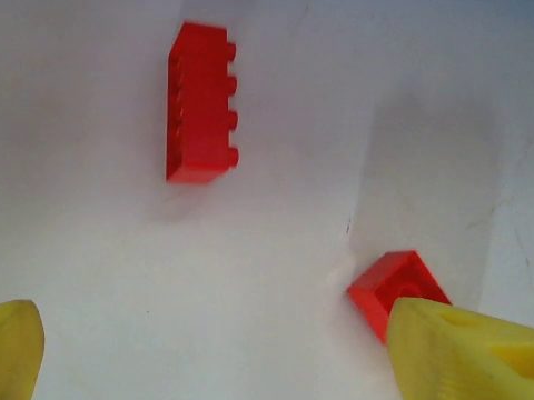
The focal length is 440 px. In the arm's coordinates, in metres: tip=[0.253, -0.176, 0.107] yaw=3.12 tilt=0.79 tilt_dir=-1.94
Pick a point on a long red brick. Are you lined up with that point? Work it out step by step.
Long red brick: at (201, 119)
Where the gripper would land if it went straight down: (142, 305)
Gap right in the image ≈ 0.015 m
Gap up in the image ≈ 0.070 m
Image right, in the arm's axes = (cos(yaw), sin(yaw)) = (cos(3.12), sin(3.12)) = (-1.000, 0.022)
Image up, in the arm's axes = (-sin(yaw), cos(yaw)) = (-0.022, -1.000)
Move = gap right × image right + gap up × image up = 0.015 × (-1.000, 0.022) + 0.070 × (-0.022, -1.000) = (-0.017, -0.070) m
Goal = tip + move = (0.253, -0.176) + (-0.017, -0.070) = (0.236, -0.246) m
Distance to move = √((-0.017)² + (-0.070)²) = 0.072 m
Lined up (within 0.02 m)? 0.072 ≥ 0.02, so no
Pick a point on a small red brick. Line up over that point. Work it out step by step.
Small red brick: at (398, 288)
Where the gripper would land if it went straight down: (142, 305)
Gap right in the image ≈ 0.108 m
Gap up in the image ≈ 0.005 m
Image right, in the arm's axes = (cos(yaw), sin(yaw)) = (cos(3.12), sin(3.12)) = (-1.000, 0.022)
Image up, in the arm's axes = (-sin(yaw), cos(yaw)) = (-0.022, -1.000)
Move = gap right × image right + gap up × image up = 0.108 × (-1.000, 0.022) + 0.005 × (-0.022, -1.000) = (-0.108, -0.003) m
Goal = tip + move = (0.253, -0.176) + (-0.108, -0.003) = (0.145, -0.179) m
Distance to move = √((-0.108)² + (-0.003)²) = 0.108 m
Already lined up (within 0.02 m)? 0.108 ≥ 0.02, so no
